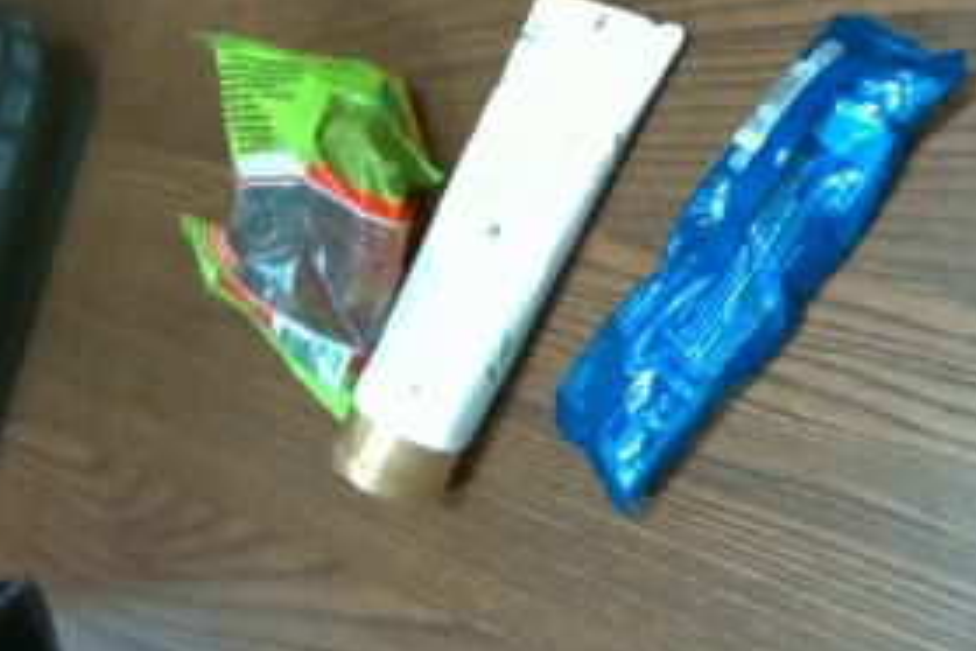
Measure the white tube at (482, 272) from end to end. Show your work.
Physical size ≈ 21.4 cm
Opposite edges: (374, 490), (615, 8)
Apparent size = √((615 − 374)² + (490 − 8)²) = 539 px
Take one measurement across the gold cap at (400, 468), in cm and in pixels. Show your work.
Physical size ≈ 4.4 cm
Opposite edges: (340, 442), (443, 487)
Apparent size = √((443 − 340)² + (487 − 442)²) = 112 px
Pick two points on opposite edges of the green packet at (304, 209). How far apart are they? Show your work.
Physical size ≈ 12.9 cm
Opposite edges: (277, 347), (334, 59)
Apparent size = √((334 − 277)² + (347 − 59)²) = 294 px
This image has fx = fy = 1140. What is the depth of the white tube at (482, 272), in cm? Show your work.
Depth = focal length × physical size ÷ apparent size = 1140 × 21.4 ÷ 539 = 45.3 cm
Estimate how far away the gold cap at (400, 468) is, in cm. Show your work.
Depth = focal length × physical size ÷ apparent size = 1140 × 4.4 ÷ 112 = 44.8 cm
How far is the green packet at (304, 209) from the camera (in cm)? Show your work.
Depth = focal length × physical size ÷ apparent size = 1140 × 12.9 ÷ 294 = 50.0 cm
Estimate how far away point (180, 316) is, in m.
0.59
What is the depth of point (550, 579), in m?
0.43
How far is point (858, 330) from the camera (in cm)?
38.8
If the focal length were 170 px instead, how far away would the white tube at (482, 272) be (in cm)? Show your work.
Depth = focal length × physical size ÷ apparent size = 170 × 21.4 ÷ 539 = 6.7 cm
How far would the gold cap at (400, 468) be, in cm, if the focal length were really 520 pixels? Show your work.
Depth = focal length × physical size ÷ apparent size = 520 × 4.4 ÷ 112 = 20.4 cm
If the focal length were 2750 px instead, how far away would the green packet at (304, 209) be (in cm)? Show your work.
Depth = focal length × physical size ÷ apparent size = 2750 × 12.9 ÷ 294 = 120.7 cm
